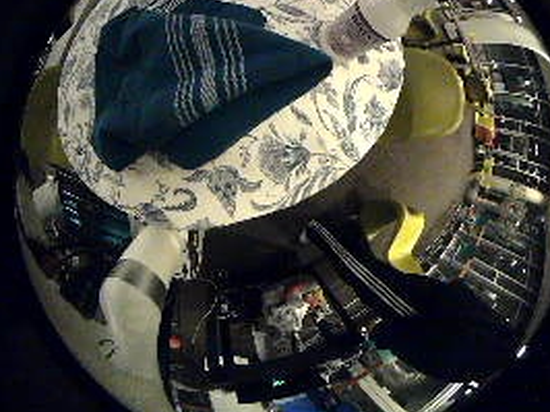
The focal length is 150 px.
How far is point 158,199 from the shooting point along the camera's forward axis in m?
0.223

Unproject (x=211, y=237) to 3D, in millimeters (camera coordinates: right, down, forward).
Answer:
(-460, 232, 1116)

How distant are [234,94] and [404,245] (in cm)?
152.4

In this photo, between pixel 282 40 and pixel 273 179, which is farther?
pixel 273 179

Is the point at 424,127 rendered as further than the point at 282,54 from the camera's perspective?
Yes

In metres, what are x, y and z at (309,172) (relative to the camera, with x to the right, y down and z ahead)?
(0.060, -0.058, 0.267)

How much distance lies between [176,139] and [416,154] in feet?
7.088

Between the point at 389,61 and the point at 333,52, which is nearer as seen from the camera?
the point at 333,52

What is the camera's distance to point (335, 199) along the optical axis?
1.237 metres

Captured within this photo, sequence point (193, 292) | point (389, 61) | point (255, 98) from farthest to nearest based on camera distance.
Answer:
point (193, 292)
point (389, 61)
point (255, 98)

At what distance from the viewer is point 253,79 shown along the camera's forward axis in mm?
108

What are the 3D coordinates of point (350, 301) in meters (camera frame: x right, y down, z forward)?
(1.038, 1.438, 1.957)

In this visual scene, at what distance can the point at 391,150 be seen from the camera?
3.894ft

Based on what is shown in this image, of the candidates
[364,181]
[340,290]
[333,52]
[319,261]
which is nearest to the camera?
[333,52]

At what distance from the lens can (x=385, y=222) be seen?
118.3 cm

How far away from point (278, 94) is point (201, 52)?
8.7 centimetres

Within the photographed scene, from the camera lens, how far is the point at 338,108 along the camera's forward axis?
0.232m

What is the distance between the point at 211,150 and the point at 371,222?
147.9cm

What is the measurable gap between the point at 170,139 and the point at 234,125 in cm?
7.6

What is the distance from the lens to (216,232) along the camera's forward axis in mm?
1111

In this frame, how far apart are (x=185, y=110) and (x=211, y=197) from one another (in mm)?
148

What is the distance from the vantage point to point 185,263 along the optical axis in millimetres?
328

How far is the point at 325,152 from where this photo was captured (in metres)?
0.259
